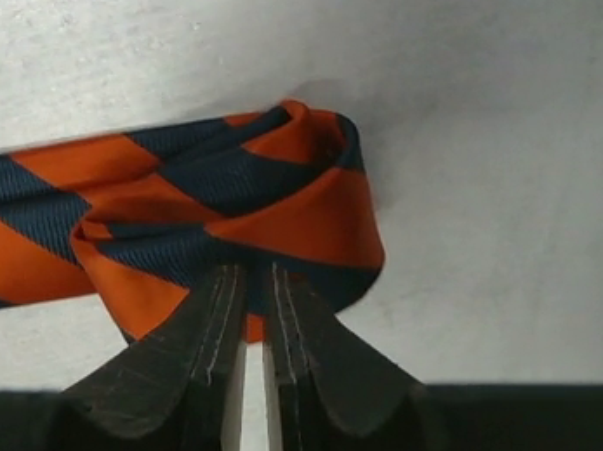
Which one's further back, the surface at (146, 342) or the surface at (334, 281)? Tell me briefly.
The surface at (334, 281), by depth.
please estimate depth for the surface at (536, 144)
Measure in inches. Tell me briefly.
Somewhere near 7.7 inches.
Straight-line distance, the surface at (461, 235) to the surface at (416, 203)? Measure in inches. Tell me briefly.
Estimated: 0.7 inches.
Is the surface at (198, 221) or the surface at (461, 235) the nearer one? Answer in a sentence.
The surface at (198, 221) sits closer.
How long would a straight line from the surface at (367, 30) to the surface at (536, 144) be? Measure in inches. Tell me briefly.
Around 2.3 inches.
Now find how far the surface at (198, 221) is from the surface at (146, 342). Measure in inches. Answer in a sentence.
It's about 2.8 inches.
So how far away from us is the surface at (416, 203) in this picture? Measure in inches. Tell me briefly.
Maybe 7.9 inches.
